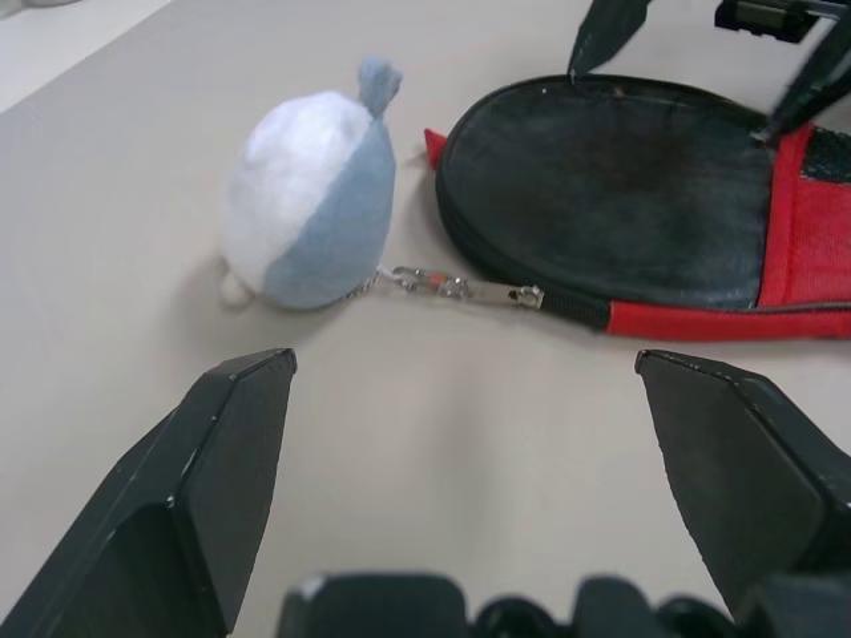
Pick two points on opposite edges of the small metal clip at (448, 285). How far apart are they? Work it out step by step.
Actual span ≈ 6.3 cm
Edges: (396, 278), (541, 300)
Span in the image = sqrt((541 - 396)^2 + (300 - 278)^2) = 147 px
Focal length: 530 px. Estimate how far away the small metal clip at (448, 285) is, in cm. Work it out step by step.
Depth = focal length * actual span / span in the image = 530 * 6.3 / 147 = 22.7 cm
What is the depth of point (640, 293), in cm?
20.1
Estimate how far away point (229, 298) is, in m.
0.22
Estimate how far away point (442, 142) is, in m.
0.27
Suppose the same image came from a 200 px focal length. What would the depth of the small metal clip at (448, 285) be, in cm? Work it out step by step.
Depth = focal length * actual span / span in the image = 200 * 6.3 / 147 = 8.6 cm
